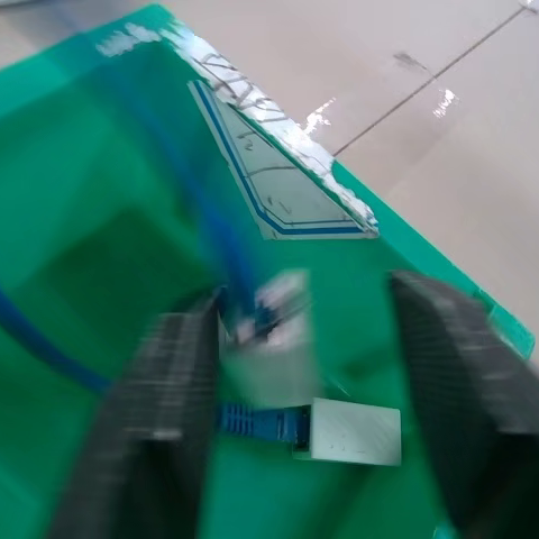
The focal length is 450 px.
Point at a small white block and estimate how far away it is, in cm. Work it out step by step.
Pixel: (353, 432)
Edge pixels: (310, 428), (399, 437)
Size in the image = √((399 - 310)² + (437 - 428)²) = 89 px
Actual size ≈ 3.2 cm
Distance from the camera = focal length · actual size / size in the image = 450 · 3.2 / 89 = 16.2 cm
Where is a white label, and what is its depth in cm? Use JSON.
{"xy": [277, 180], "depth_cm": 14.2}
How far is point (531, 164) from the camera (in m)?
0.300
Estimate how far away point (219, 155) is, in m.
0.149
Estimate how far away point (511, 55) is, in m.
0.359
